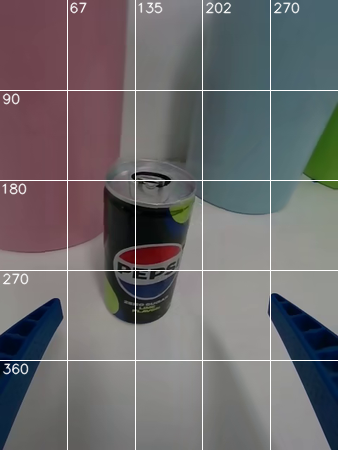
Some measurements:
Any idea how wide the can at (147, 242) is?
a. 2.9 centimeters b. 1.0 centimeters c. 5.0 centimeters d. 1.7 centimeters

c

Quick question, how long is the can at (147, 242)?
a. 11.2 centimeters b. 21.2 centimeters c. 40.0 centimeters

a

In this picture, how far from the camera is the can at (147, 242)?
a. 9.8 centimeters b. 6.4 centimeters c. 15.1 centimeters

c

